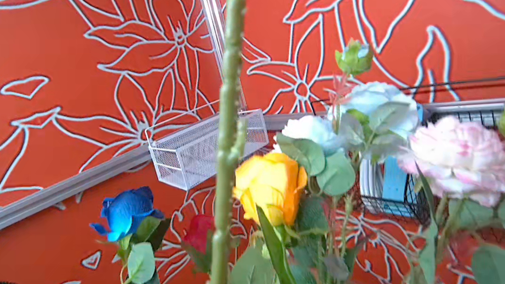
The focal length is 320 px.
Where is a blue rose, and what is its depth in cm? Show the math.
Pixel: (127, 208)
Endpoints: (115, 197), (133, 233)
Span in pixels = √((133 - 115)² + (233 - 197)²) = 40 px
True span ≈ 3.8 cm
Distance from the camera = focal length × true span / span in pixels = 320 × 3.8 / 40 = 30.4 cm
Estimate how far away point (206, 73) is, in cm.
86.5
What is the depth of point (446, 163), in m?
0.230
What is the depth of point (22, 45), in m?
0.620
